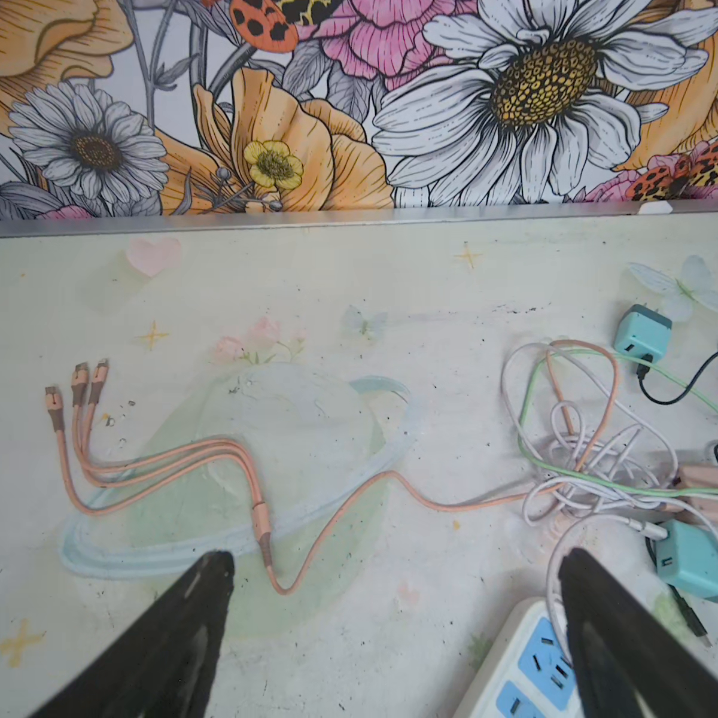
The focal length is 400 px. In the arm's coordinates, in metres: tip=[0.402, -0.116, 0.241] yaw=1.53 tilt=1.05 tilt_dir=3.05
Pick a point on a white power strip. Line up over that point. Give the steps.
White power strip: at (525, 684)
Where the gripper would land: (364, 614)
Gap right in the picture ≈ 0.100 m
Gap up in the picture ≈ -0.035 m
Picture right, in the arm's axes = (cos(yaw), sin(yaw)) = (cos(1.53), sin(1.53)) = (0.041, 0.999)
Picture up, in the arm's axes = (-sin(yaw), cos(yaw)) = (-0.999, 0.041)
Move = gap right * picture right + gap up * picture up = 0.100 * (0.041, 0.999) + (-0.035) * (-0.999, 0.041) = (0.039, 0.098) m
New position = tip + move = (0.402, -0.116) + (0.039, 0.098) = (0.441, -0.018) m
Distance to move = sqrt(0.039^2 + 0.098^2) = 0.105 m
Lined up already (within 0.02 m)? 0.105 >= 0.02, so no
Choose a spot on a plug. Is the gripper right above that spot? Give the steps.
Plug: at (644, 327)
Where the gripper would land: (364, 614)
Gap right in the picture ≈ 0.266 m
Gap up in the picture ≈ 0.223 m
Picture right, in the arm's axes = (cos(yaw), sin(yaw)) = (cos(1.53), sin(1.53)) = (0.041, 0.999)
Picture up, in the arm's axes = (-sin(yaw), cos(yaw)) = (-0.999, 0.041)
Move = gap right * picture right + gap up * picture up = 0.266 * (0.041, 0.999) + 0.223 * (-0.999, 0.041) = (-0.212, 0.275) m
New position = tip + move = (0.402, -0.116) + (-0.212, 0.275) = (0.190, 0.159) m
Distance to move = sqrt((-0.212)^2 + 0.275^2) = 0.347 m
Lined up (within 0.02 m)? 0.347 >= 0.02, so no
